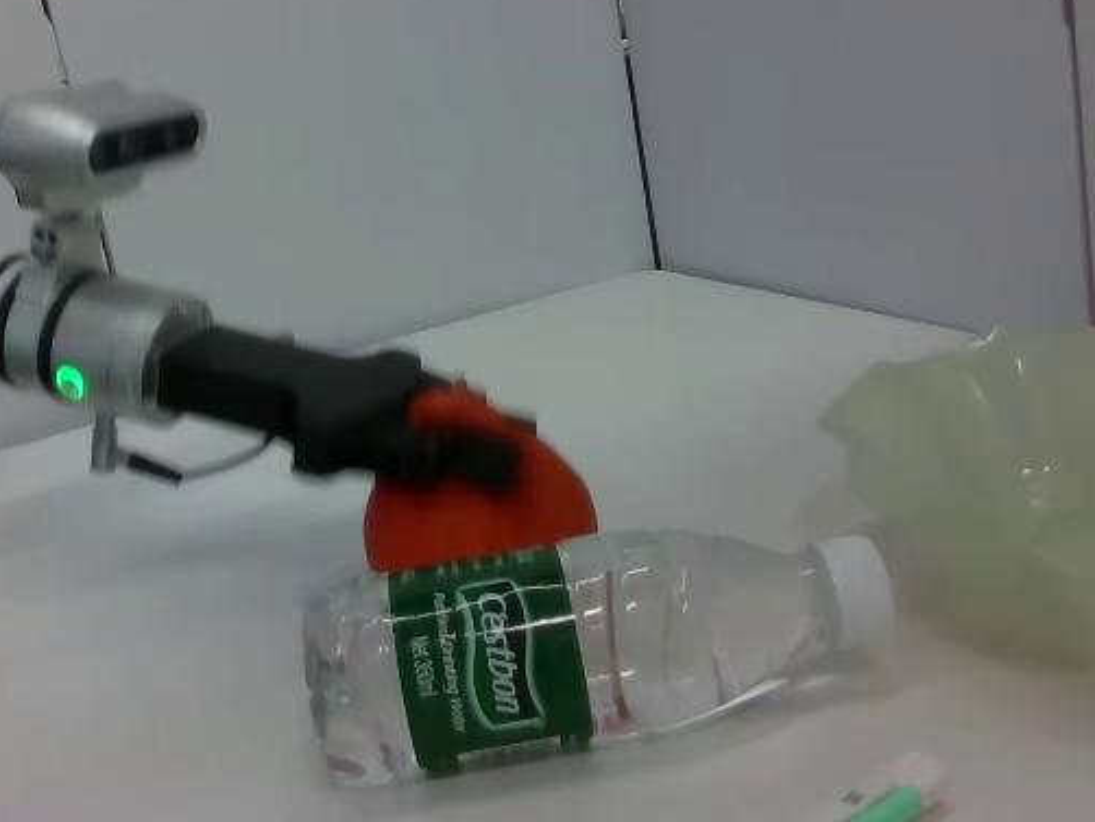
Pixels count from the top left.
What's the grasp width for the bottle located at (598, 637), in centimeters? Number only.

6.0

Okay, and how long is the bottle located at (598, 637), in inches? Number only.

7.2

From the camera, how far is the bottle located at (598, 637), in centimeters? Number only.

40.0

